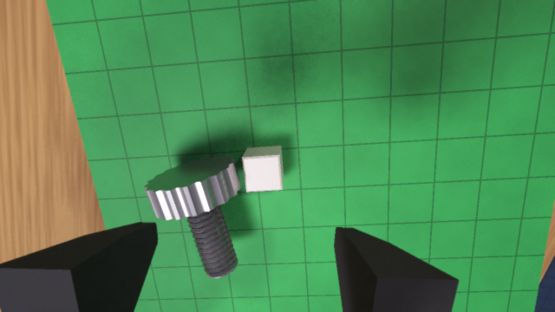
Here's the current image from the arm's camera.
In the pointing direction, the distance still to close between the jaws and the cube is 2.6 inches.
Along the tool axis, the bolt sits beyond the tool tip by 1.7 inches.
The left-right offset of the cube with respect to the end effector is 0.1 inches to the right.
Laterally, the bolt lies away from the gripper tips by 1.1 inches to the left.
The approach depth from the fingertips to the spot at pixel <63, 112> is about 3.7 inches.
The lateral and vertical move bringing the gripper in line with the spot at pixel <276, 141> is 0.4 inches to the right and 0.3 inches up.
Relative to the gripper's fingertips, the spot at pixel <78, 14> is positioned 3.8 inches to the left, 3.1 inches up and 3.6 inches forward.
